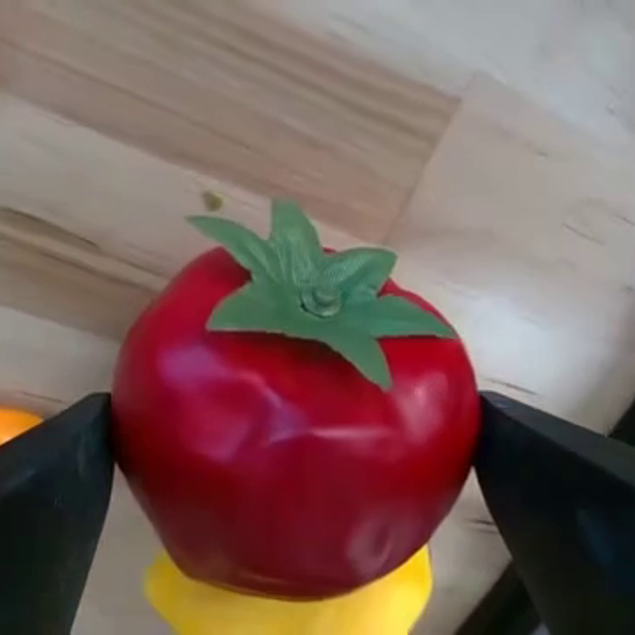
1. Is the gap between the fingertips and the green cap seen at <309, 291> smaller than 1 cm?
nope
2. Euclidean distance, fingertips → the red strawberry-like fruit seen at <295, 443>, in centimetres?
2.5
